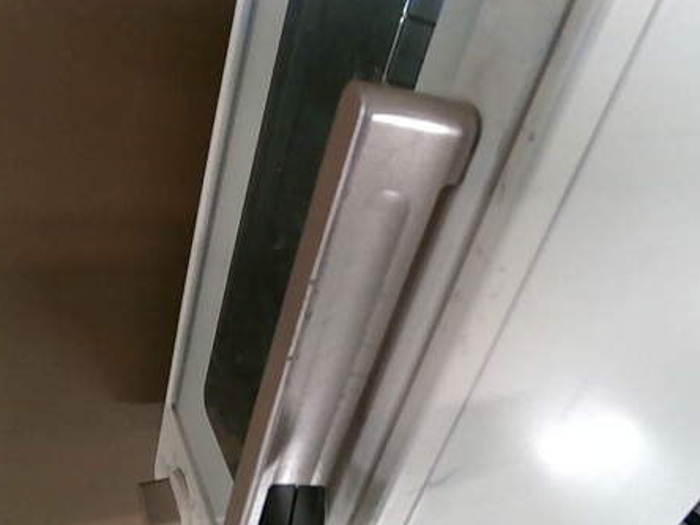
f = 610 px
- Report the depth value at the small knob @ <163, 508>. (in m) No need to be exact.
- 0.30 m
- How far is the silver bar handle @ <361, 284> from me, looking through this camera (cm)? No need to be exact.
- 13 cm
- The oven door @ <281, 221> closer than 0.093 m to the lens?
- nope
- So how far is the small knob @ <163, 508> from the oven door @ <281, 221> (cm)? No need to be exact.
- 18 cm
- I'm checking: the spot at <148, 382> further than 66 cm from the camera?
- nope
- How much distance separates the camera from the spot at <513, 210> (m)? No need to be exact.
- 0.12 m
